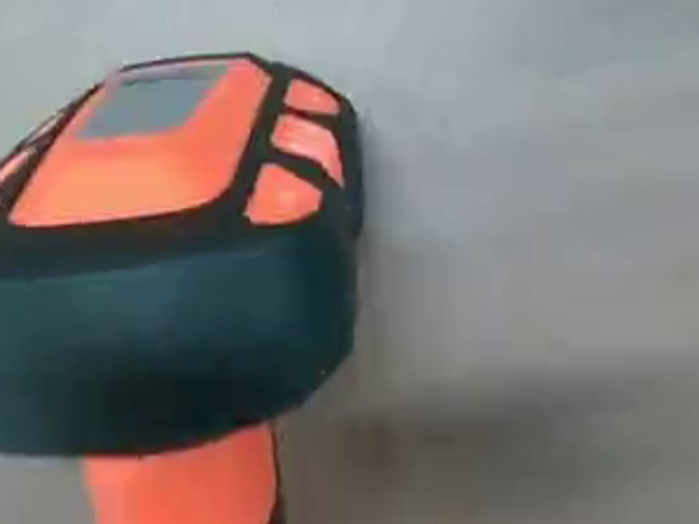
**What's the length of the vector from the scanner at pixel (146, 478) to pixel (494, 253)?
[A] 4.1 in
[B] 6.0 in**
A

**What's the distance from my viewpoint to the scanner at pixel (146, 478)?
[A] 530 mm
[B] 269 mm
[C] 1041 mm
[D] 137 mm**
D

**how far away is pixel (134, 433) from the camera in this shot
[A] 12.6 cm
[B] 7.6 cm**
A

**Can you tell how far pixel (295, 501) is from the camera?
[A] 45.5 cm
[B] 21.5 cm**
B

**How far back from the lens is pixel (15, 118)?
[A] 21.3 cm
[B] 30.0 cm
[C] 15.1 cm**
A

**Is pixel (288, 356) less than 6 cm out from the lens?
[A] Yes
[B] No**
B

